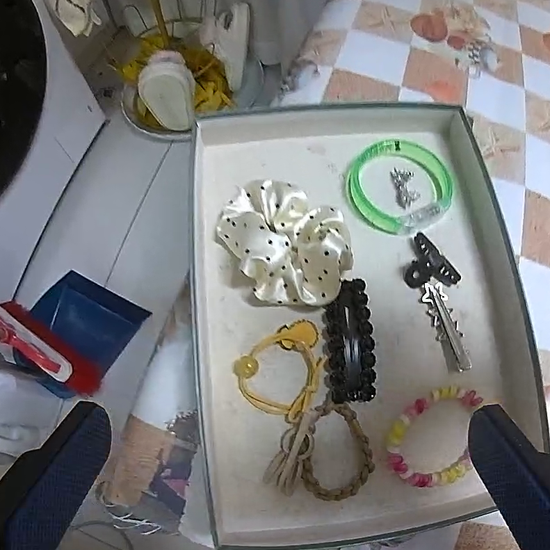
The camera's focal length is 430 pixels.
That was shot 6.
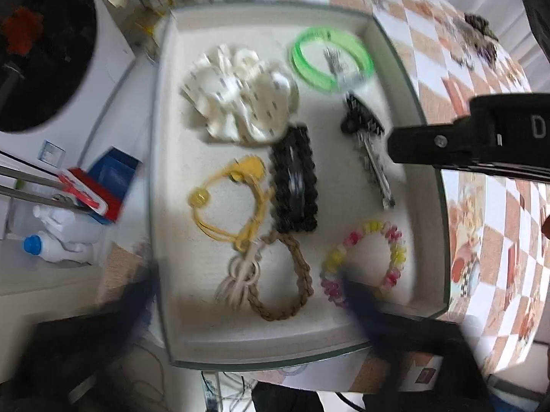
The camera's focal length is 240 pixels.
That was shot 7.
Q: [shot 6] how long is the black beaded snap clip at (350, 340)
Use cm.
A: 8.0 centimeters
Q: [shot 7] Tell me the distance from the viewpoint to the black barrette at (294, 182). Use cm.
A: 15.6 centimeters
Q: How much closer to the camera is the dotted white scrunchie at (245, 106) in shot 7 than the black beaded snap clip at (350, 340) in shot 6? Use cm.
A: 12.5 centimeters
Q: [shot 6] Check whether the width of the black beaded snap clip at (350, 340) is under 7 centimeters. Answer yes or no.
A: yes
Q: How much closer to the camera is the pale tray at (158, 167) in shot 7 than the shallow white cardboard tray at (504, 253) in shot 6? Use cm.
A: 12.5 centimeters
